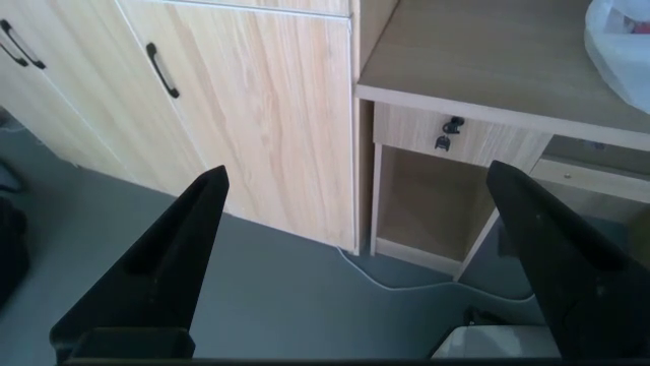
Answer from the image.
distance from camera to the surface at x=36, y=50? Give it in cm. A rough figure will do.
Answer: 81 centimeters
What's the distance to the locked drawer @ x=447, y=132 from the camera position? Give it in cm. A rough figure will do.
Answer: 56 centimeters
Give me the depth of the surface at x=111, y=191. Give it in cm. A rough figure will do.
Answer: 139 centimeters
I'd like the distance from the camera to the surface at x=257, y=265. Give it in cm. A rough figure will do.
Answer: 114 centimeters
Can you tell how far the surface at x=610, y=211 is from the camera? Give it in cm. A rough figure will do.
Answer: 106 centimeters
